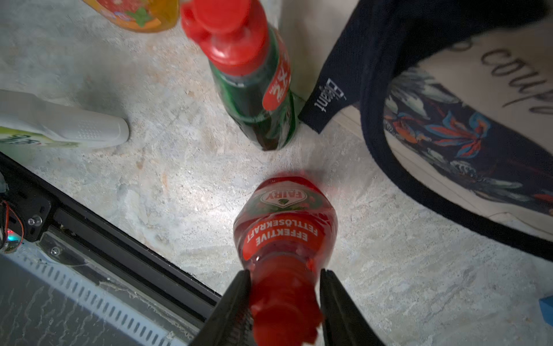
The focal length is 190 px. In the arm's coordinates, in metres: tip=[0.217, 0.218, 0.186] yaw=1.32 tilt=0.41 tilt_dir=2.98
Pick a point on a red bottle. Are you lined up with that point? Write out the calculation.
Red bottle: at (285, 222)
Going straight down, the gripper lands at: (282, 281)
Error right in the picture ≈ 0.000 m
Error up in the picture ≈ 0.021 m
Picture right, in the arm's axes = (cos(yaw), sin(yaw)) = (cos(1.32), sin(1.32)) = (0.248, 0.969)
Picture up, in the arm's axes = (-sin(yaw), cos(yaw)) = (-0.969, 0.248)
Move = error right · picture right + error up · picture up = 0.000 · (0.248, 0.969) + 0.021 · (-0.969, 0.248) = (-0.020, 0.005) m
Goal = tip + move = (0.217, 0.218) + (-0.020, 0.005) = (0.197, 0.223) m
Length of the move = √((-0.020)² + 0.005²) = 0.021 m
Lined up (within 0.02 m)? 0.021 ≥ 0.02, so no
